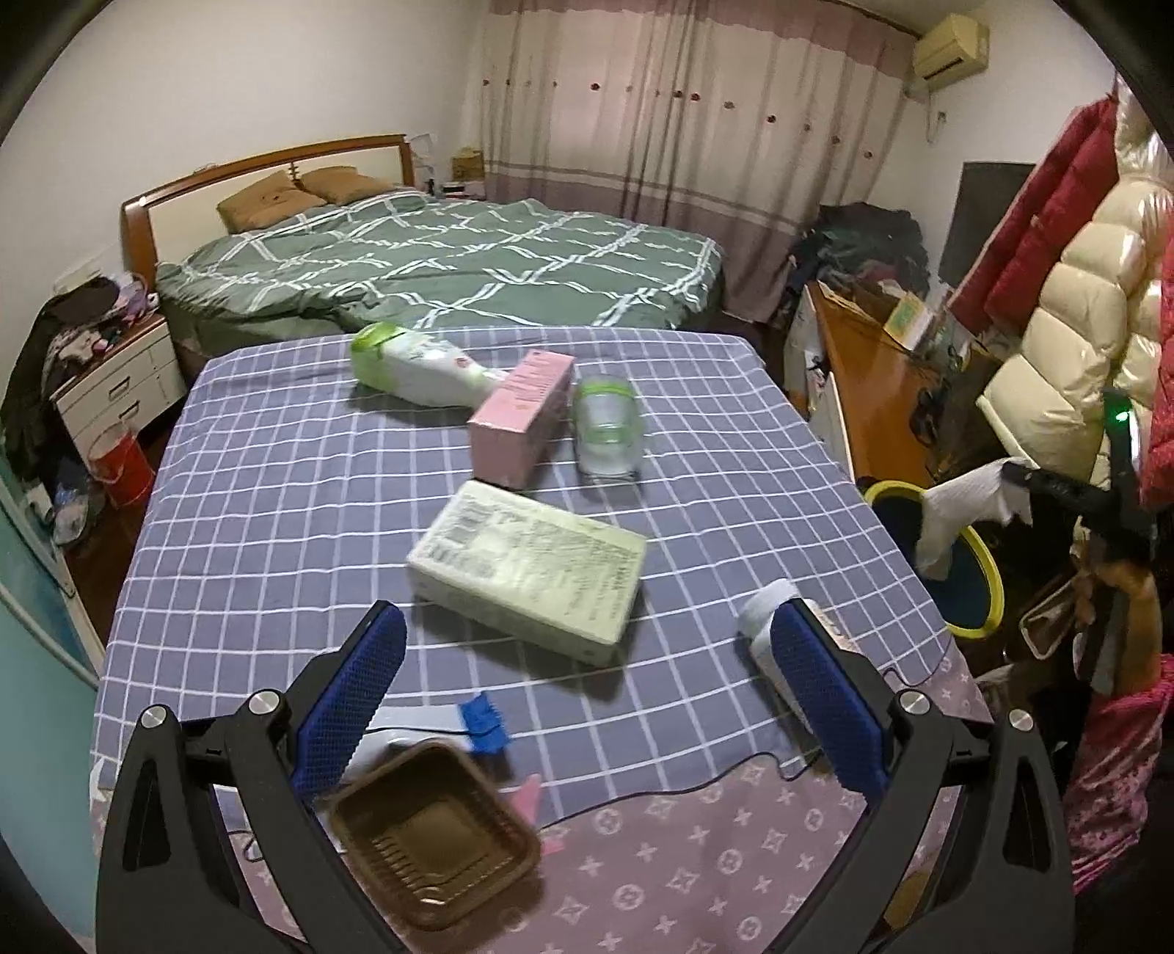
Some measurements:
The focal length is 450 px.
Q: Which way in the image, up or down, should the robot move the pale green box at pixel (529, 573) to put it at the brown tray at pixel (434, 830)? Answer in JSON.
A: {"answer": "down"}
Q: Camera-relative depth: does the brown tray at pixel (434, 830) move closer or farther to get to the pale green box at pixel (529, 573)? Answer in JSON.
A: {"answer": "farther"}
